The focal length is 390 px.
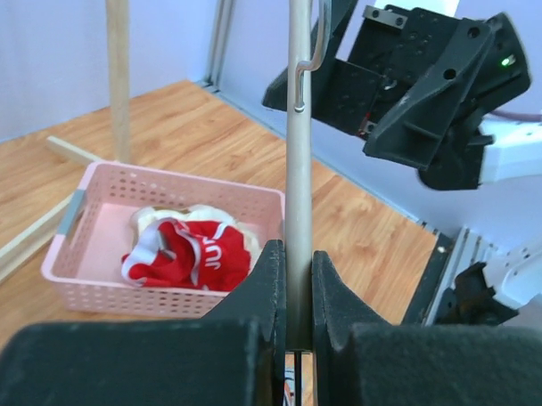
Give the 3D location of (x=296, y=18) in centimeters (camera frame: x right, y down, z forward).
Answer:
(1.2, -8.4, 17.6)

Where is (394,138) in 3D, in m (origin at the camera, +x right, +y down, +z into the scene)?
(0.075, -0.039, 0.228)

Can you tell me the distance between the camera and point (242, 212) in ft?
2.170

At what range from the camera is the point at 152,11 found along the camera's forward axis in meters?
0.771

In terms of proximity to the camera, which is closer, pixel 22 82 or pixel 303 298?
pixel 303 298

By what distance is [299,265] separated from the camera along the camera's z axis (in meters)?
0.134

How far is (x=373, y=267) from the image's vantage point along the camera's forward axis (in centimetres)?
68.4

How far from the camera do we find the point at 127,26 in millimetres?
504

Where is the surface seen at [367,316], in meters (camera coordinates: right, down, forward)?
(0.021, 0.025, 0.083)

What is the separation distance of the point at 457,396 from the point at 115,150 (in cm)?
66.3

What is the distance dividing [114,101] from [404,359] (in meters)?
0.607

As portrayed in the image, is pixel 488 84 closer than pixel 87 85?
Yes

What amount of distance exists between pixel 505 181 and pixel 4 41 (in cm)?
89.5

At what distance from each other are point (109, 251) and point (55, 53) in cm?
34.7

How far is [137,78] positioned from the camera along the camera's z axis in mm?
840

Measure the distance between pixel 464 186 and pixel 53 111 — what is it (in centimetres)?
69.6

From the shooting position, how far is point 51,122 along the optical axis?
733mm

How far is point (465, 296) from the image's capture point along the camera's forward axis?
0.532 metres

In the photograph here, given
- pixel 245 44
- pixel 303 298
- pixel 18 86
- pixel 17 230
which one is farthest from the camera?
pixel 245 44

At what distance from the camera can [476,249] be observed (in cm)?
79.8

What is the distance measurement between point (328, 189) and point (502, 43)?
0.533 meters

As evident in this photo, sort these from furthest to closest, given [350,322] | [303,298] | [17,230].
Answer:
[17,230]
[303,298]
[350,322]

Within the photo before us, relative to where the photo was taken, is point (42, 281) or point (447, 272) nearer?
point (42, 281)
